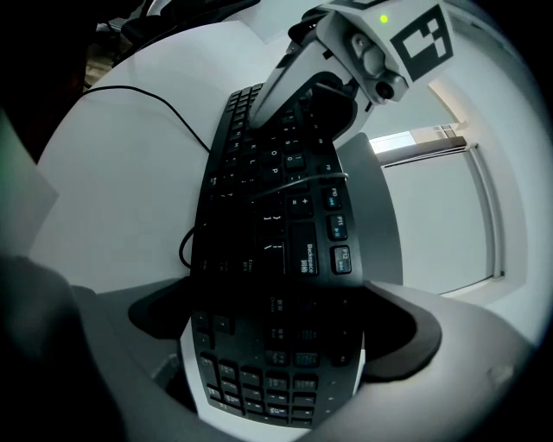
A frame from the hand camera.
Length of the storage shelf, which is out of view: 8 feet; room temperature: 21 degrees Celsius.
Please tell me the depth of the keyboard located at (277,216) as seen from the camera. Tell me briefly. The camera is 4.0 in from the keyboard located at (277,216).
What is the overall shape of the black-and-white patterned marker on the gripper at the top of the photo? Square
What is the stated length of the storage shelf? 8 feet
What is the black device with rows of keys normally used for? Typing and entering computer commands
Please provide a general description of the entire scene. A wide-angle view shows a black keyboard held between the jaws of a gripper above a white surface. Another gripper, bearing a black-and-white marker and a small green light, reaches toward the far end of the keyboard. Thin dark cables and pale surroundings are also visible.
